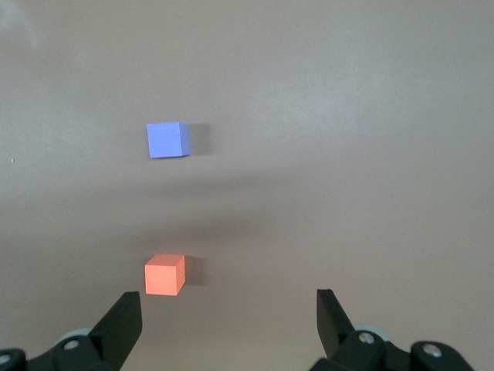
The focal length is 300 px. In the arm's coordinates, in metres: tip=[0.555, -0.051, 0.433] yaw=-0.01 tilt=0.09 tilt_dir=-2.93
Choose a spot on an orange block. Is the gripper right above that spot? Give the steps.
Orange block: pixel (164, 274)
Where the gripper would land: (261, 187)
Gap right in the image ≈ -0.184 m
Gap up in the image ≈ -0.162 m
Image right, in the arm's axes = (cos(yaw), sin(yaw)) = (cos(-0.01), sin(-0.01)) = (1.000, -0.010)
Image up, in the arm's axes = (-sin(yaw), cos(yaw)) = (0.010, 1.000)
Move = gap right × image right + gap up × image up = -0.184 × (1.000, -0.010) + (-0.162) × (0.010, 1.000) = (-0.186, -0.160) m
Target = tip + move = (0.555, -0.051) + (-0.186, -0.160) = (0.369, -0.211) m
Distance to move = √((-0.186)² + (-0.160)²) = 0.245 m
Lined up (within 0.02 m)? 0.245 ≥ 0.02, so no
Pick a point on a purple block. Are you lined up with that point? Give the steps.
Purple block: pixel (167, 140)
Where the gripper would land: (261, 187)
Gap right in the image ≈ -0.162 m
Gap up in the image ≈ 0.092 m
Image right, in the arm's axes = (cos(yaw), sin(yaw)) = (cos(-0.01), sin(-0.01)) = (1.000, -0.010)
Image up, in the arm's axes = (-sin(yaw), cos(yaw)) = (0.010, 1.000)
Move = gap right × image right + gap up × image up = -0.162 × (1.000, -0.010) + 0.092 × (0.010, 1.000) = (-0.161, 0.094) m
Target = tip + move = (0.555, -0.051) + (-0.161, 0.094) = (0.394, 0.043) m
Distance to move = √((-0.161)² + 0.094²) = 0.186 m
Lined up (within 0.02 m)? 0.186 ≥ 0.02, so no
